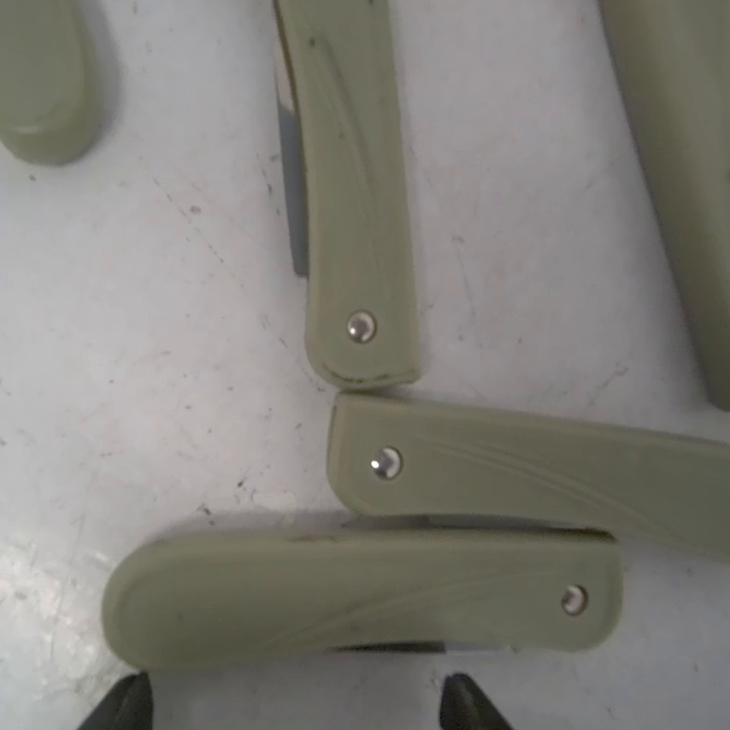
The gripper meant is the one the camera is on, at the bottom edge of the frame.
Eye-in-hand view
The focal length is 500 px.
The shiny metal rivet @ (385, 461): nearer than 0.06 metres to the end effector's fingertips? yes
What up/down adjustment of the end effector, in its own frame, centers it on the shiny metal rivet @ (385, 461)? up: 0.039 metres
